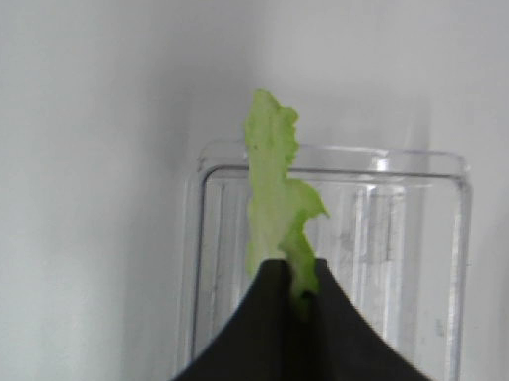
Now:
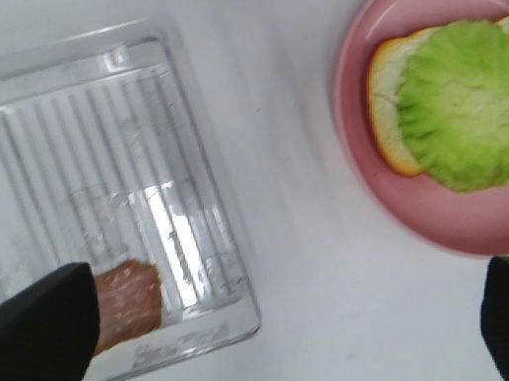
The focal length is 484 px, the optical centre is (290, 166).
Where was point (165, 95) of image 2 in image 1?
[389, 221]
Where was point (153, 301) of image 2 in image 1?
out of view
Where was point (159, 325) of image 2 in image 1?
out of view
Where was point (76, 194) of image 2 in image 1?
hidden
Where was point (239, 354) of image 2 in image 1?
out of view
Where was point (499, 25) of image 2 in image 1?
out of view
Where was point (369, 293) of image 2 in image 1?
out of view
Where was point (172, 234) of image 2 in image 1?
out of view
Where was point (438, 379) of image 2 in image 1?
out of view
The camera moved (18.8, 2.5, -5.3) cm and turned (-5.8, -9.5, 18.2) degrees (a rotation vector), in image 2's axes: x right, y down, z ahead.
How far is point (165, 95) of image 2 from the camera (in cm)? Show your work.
In image 1: (389, 221)
Lens distortion: small
With the camera's turn undone = (389, 221) rotated by (5.8, 9.5, -18.2) degrees = (480, 126)
Parallax in x = 480 - 165 = 315 px
Pixels from centre = 480 - 290 = 190 px
Depth = (focal length * move right - pixels from centre * move ahead) / parallax = (484 * 18.8 - 190 * (-5.3)) / 315 = (9099.2 - (-1007)) / 315 = 10106.2 / 315 = 32.1 cm
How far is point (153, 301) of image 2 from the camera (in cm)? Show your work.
In image 1: out of view, so can't triangulate
Depth: about 32.2 cm
